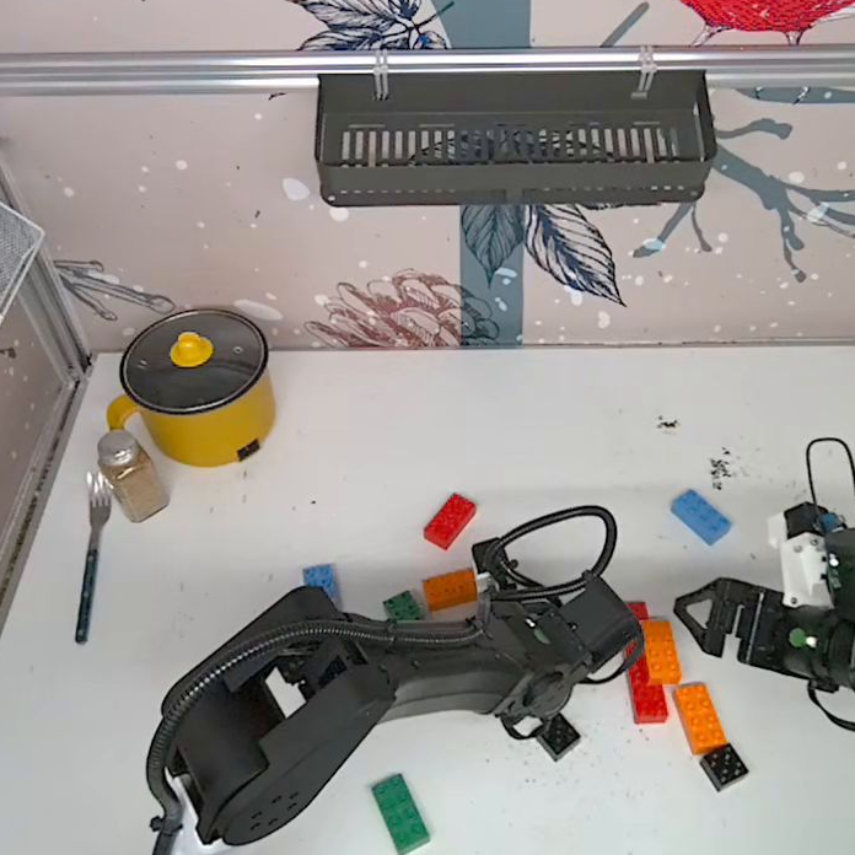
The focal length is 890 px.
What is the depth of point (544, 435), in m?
1.140
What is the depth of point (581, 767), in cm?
87.2
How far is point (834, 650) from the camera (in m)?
0.691
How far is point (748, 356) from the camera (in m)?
1.250
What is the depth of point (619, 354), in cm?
125.7
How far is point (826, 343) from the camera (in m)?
1.261
